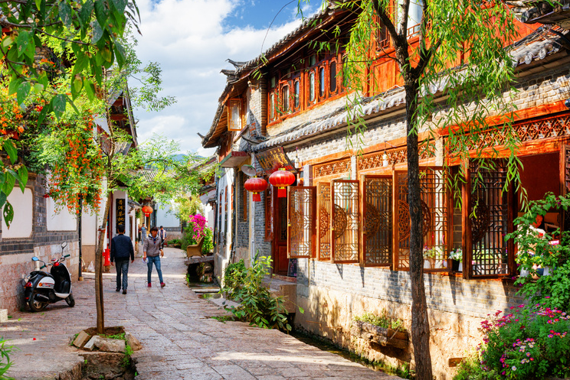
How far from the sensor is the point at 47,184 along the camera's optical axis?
38.7 feet

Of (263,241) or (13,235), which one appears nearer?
(13,235)

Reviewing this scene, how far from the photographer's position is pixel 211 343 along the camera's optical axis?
25.7 feet

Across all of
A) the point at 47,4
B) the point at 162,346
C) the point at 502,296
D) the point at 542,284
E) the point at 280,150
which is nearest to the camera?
the point at 47,4

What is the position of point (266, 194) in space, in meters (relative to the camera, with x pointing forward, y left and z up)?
(13.69, 0.45, -0.12)

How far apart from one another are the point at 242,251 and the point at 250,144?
3.16 meters

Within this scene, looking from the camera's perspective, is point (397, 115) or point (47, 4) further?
point (397, 115)

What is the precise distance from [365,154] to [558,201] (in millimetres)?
4257

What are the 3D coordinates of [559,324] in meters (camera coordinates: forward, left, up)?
(4.73, -2.29, -1.13)

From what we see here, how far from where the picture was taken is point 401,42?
17.6 feet

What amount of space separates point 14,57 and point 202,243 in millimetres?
21553

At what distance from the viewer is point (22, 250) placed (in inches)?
407

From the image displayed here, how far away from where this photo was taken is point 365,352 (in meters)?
8.87

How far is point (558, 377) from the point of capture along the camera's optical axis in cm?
460

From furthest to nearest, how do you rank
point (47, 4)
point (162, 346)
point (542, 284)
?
point (162, 346) → point (542, 284) → point (47, 4)

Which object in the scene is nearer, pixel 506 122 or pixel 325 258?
pixel 506 122

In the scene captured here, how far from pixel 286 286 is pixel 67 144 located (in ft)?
18.2

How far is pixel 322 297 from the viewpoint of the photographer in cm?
1040

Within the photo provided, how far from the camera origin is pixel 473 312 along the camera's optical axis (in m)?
6.65

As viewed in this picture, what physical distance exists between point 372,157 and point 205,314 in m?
4.40

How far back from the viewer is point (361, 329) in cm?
842

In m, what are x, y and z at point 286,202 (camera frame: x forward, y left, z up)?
(13.03, -0.02, -0.31)

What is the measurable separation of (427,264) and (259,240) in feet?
22.8
